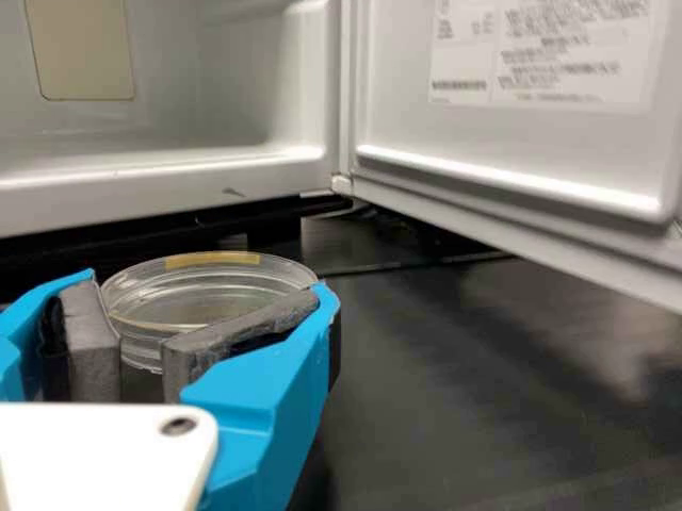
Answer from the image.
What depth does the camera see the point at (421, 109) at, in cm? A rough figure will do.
The range from the camera to the point at (421, 109) is 35 cm.

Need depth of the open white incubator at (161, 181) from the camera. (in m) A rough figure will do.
In this image, the depth of the open white incubator at (161, 181) is roughly 0.38 m.

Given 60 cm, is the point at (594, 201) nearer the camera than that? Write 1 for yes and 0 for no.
1

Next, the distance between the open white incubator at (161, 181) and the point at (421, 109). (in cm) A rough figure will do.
A string stretched from the open white incubator at (161, 181) to the point at (421, 109) would measure 21 cm.

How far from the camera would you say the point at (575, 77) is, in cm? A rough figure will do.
In this image, the depth of the point at (575, 77) is roughly 25 cm.

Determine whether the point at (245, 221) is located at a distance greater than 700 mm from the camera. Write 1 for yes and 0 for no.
0

